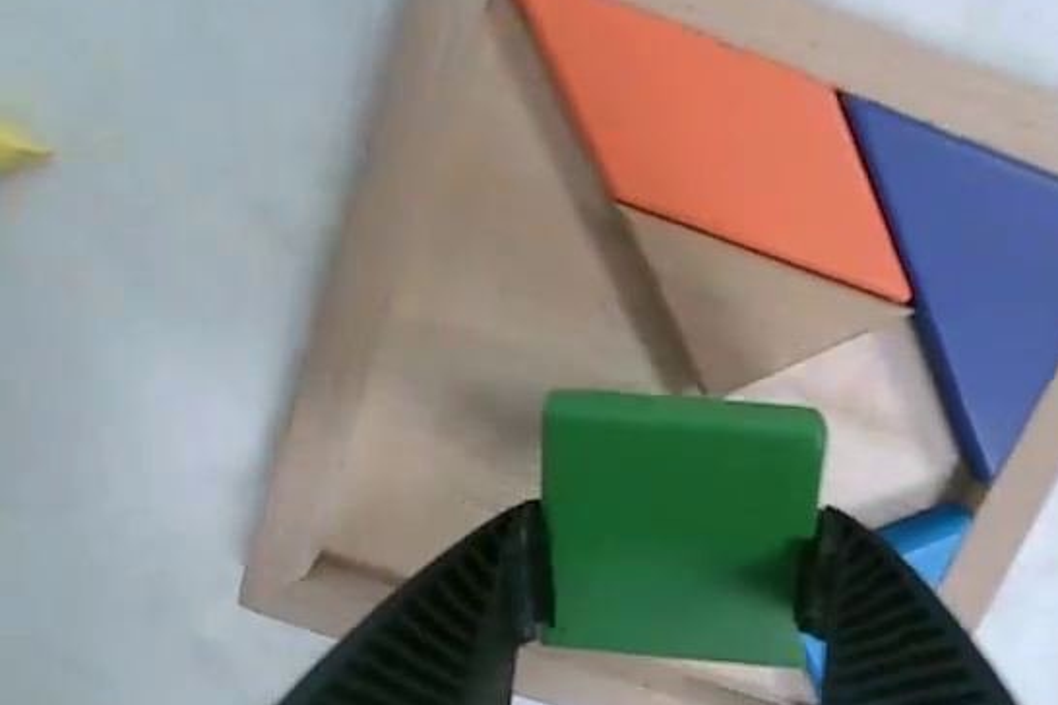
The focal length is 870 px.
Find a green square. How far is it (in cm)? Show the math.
Location: (679, 498)
Edges: (549, 517), (810, 537)
Size in the image = √((810 - 549)² + (537 - 517)²) = 262 px
Real size ≈ 3.8 cm
Distance = focal length · real size / size in the image = 870 · 3.8 / 262 = 12.6 cm
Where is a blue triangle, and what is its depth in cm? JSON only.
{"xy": [1010, 246], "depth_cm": 13.7}
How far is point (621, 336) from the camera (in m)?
0.15
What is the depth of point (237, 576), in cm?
15.7
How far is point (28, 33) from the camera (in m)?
0.13
